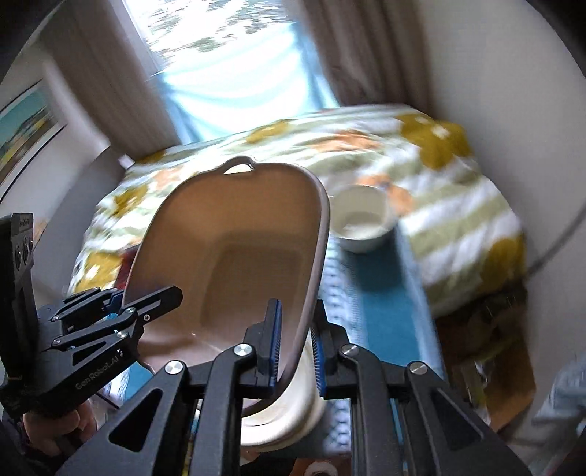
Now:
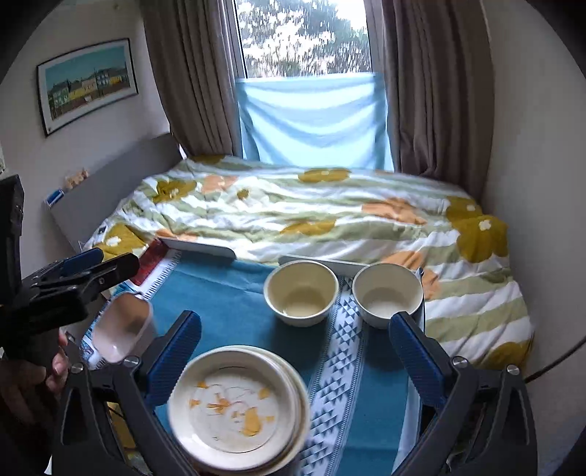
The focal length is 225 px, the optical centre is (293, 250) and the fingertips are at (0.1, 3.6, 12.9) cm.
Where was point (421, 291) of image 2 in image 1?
[390, 204]
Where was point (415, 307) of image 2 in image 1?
[392, 224]
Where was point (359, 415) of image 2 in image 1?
[374, 344]
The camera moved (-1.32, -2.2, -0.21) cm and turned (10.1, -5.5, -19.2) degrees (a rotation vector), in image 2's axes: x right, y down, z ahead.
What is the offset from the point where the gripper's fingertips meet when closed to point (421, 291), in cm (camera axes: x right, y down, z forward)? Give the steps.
Same point in image 1: (390, 204)
Lens distortion: too large to triangulate
Estimated depth ≈ 30.3 cm
Right of the camera ≈ 19.8 cm
Down from the camera ≈ 6.4 cm
From the fingertips = (right, down, depth) - fingertips = (19.8, 6.4, 30.3) - (0.1, 3.6, 12.9) = (19.7, 2.8, 17.4) cm
Between the fingers? no
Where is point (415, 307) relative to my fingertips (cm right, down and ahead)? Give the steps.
Same point in image 1: (392, 224)
Lens distortion: too large to triangulate
Estimated depth ≈ 29.6 cm
Right of the camera ≈ 18.4 cm
Down from the camera ≈ 8.6 cm
From the fingertips = (right, down, depth) - fingertips = (18.4, 8.6, 29.6) - (0.1, 3.6, 12.9) = (18.3, 5.0, 16.7) cm
Between the fingers? no
